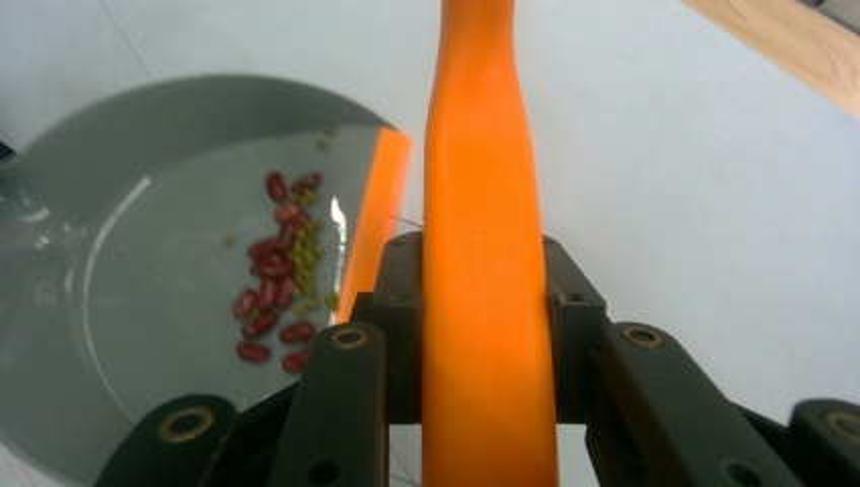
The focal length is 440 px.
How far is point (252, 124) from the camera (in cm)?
21.9
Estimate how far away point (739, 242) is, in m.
0.21
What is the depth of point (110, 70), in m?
0.25
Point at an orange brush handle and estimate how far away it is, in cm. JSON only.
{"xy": [487, 408], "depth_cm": 7.2}
